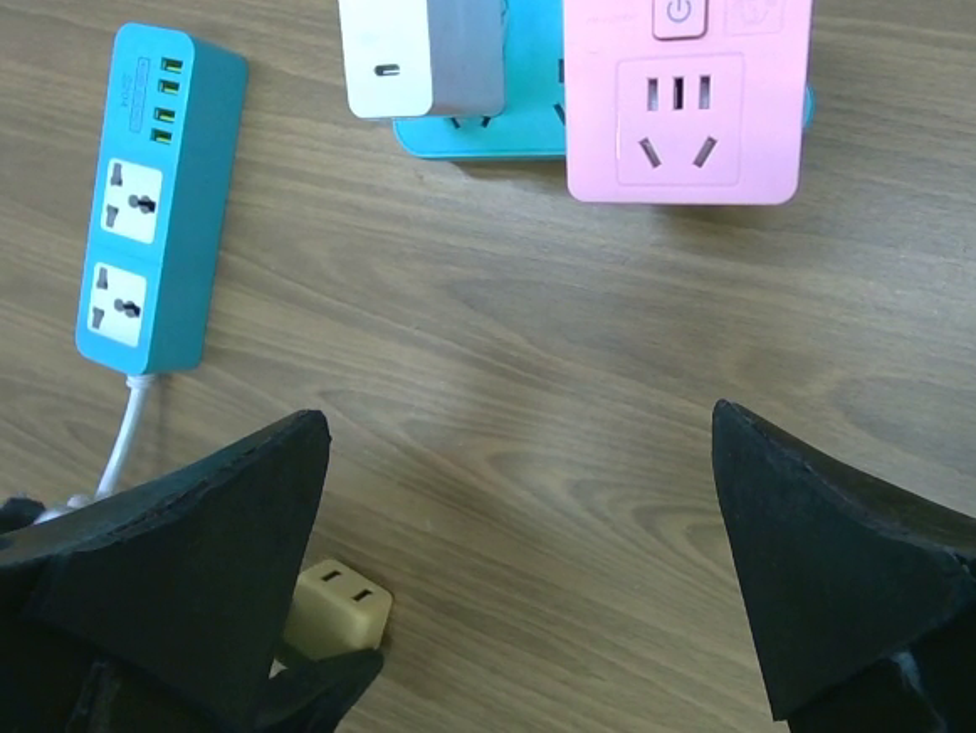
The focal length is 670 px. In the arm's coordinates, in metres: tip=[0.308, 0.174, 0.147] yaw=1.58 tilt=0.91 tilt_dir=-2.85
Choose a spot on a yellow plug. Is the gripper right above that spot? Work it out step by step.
Yellow plug: at (338, 616)
Spot straight below the gripper: (635, 378)
Error right in the image ≈ -0.126 m
Error up in the image ≈ -0.103 m
Image right, in the arm's axes = (cos(yaw), sin(yaw)) = (cos(1.58), sin(1.58)) = (-0.009, 1.000)
Image up, in the arm's axes = (-sin(yaw), cos(yaw)) = (-1.000, -0.009)
Move = error right × image right + error up × image up = -0.126 × (-0.009, 1.000) + (-0.103) × (-1.000, -0.009) = (0.104, -0.125) m
Target = tip + move = (0.308, 0.174) + (0.104, -0.125) = (0.412, 0.049) m
Length of the move = √(0.104² + (-0.125)²) = 0.163 m
Lined up (within 0.02 m)? 0.163 ≥ 0.02, so no
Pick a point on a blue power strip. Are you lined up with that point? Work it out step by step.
Blue power strip: at (177, 86)
Spot straight below the gripper: (635, 378)
Error right in the image ≈ -0.197 m
Error up in the image ≈ 0.131 m
Image right, in the arm's axes = (cos(yaw), sin(yaw)) = (cos(1.58), sin(1.58)) = (-0.009, 1.000)
Image up, in the arm's axes = (-sin(yaw), cos(yaw)) = (-1.000, -0.009)
Move = error right × image right + error up × image up = -0.197 × (-0.009, 1.000) + 0.131 × (-1.000, -0.009) = (-0.129, -0.198) m
Target = tip + move = (0.308, 0.174) + (-0.129, -0.198) = (0.179, -0.024) m
Length of the move = √((-0.129)² + (-0.198)²) = 0.236 m
Lined up (within 0.02 m)? 0.236 ≥ 0.02, so no
